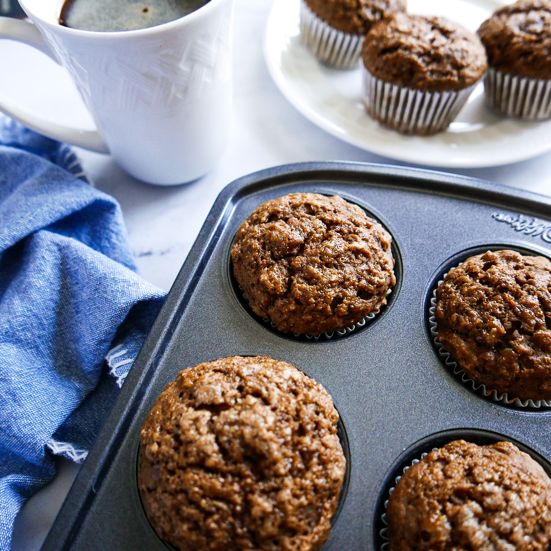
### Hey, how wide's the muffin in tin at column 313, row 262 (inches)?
Around 2.6 in

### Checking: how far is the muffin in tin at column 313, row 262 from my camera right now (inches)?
Around 12.2 in

